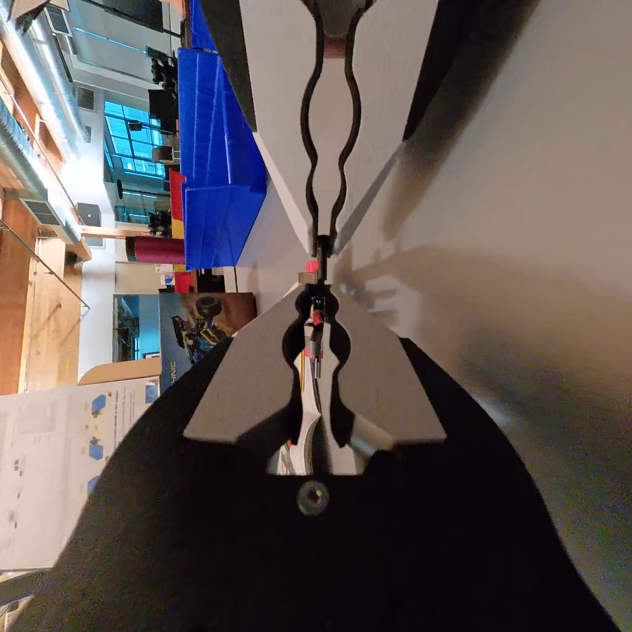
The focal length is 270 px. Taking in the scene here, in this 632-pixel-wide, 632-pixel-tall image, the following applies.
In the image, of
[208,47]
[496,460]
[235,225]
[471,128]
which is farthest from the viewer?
[208,47]

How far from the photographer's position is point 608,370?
0.261 feet

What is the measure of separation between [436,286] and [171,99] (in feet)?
14.024

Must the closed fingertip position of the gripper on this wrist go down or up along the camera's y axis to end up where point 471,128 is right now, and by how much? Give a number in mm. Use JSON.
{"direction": "up", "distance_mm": 66}

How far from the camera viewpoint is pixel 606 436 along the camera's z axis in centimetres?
8.0

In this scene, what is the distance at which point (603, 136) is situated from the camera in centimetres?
7.8

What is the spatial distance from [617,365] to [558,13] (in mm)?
113

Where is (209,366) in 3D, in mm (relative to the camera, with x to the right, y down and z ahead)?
(-34, 16, 84)

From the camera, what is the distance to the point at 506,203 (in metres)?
0.102

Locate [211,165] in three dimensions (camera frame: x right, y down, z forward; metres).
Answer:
(-0.214, -0.307, 0.541)

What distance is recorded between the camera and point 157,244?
1.970 feet

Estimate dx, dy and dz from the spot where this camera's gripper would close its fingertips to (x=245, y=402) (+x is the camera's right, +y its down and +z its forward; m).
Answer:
(-0.019, 0.038, -0.080)

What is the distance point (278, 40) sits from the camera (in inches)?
3.56

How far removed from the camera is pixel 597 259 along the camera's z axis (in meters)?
0.081

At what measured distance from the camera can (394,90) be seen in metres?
0.097

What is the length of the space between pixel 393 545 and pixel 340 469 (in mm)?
199

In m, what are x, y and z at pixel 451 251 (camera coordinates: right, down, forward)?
(0.063, -0.030, 0.124)

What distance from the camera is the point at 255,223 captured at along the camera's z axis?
0.430m

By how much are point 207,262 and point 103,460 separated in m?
0.399

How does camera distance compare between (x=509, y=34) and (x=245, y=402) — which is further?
(x=509, y=34)

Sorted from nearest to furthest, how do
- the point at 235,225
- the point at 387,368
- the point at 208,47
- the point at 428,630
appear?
the point at 428,630, the point at 387,368, the point at 235,225, the point at 208,47

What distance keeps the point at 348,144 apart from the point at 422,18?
42mm

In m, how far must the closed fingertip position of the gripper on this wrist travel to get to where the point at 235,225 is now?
0.339

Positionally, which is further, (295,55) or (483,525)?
(295,55)

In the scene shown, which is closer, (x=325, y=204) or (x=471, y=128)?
(x=471, y=128)

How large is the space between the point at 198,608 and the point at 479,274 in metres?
0.129

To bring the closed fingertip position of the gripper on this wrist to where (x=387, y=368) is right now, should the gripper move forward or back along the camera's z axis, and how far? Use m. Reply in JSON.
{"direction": "back", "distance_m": 0.069}
